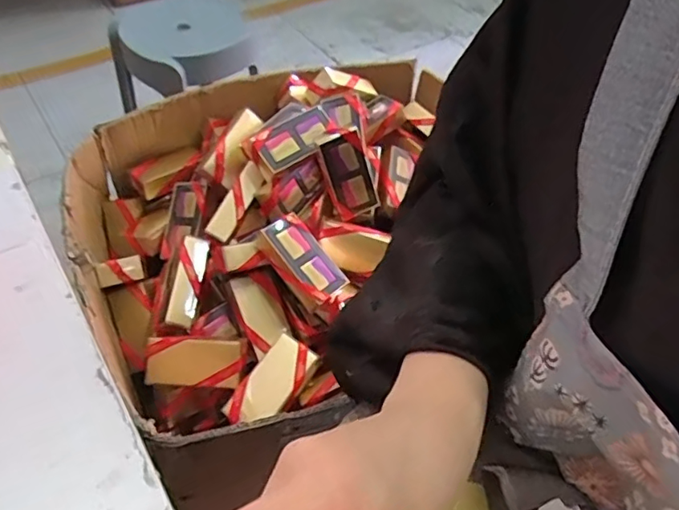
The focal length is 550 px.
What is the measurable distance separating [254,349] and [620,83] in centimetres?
56.9

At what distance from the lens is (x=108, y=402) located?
1.023 feet

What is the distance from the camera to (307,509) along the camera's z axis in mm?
214

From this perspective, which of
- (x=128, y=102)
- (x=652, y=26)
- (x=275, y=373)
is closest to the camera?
(x=652, y=26)

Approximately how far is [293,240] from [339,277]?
0.242ft

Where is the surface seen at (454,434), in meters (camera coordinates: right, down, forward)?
(0.055, 0.086, 0.267)

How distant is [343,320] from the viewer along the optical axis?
0.50m

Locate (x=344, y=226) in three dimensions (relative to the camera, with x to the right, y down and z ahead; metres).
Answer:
(0.007, -0.037, 0.730)

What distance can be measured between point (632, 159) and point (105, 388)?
0.955 ft

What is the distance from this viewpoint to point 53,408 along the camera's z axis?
1.021 ft

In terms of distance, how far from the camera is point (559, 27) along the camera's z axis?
263mm

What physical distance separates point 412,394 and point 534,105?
0.16 m

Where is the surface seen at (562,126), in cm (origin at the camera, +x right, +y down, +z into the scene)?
(11.4, -6.6, 28.0)

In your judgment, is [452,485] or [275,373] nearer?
[452,485]

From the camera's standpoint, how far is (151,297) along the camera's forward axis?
0.76 metres

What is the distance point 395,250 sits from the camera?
17.89 inches

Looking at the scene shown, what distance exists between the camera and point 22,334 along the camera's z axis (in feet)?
1.11

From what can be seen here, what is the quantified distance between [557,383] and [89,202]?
685 millimetres

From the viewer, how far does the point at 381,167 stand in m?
0.83

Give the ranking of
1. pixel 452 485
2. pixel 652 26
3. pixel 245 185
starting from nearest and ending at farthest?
1. pixel 652 26
2. pixel 452 485
3. pixel 245 185

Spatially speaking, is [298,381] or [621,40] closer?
[621,40]

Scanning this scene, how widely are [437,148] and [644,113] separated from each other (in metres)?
0.20

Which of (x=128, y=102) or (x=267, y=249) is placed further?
(x=128, y=102)
